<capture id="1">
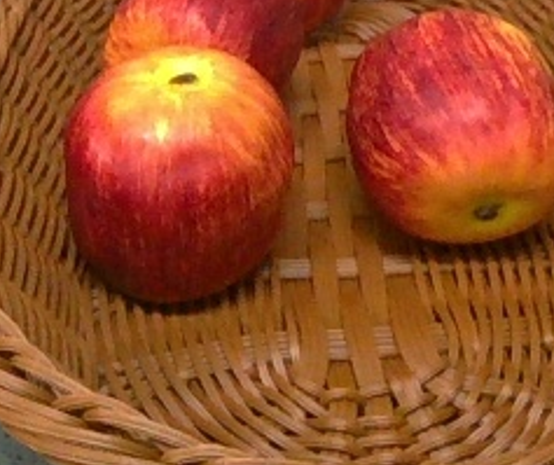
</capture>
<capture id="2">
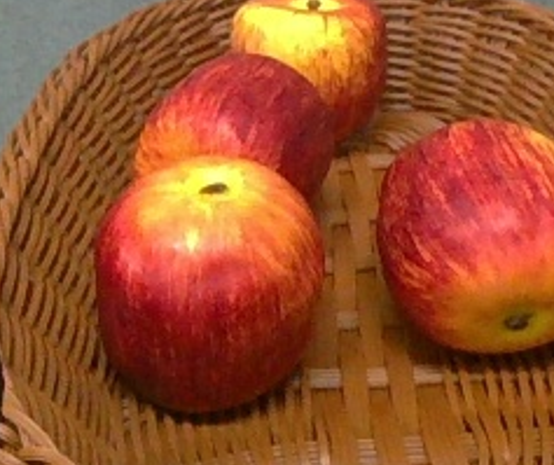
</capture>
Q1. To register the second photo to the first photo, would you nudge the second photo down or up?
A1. Up.

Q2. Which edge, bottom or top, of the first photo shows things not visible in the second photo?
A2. Bottom.

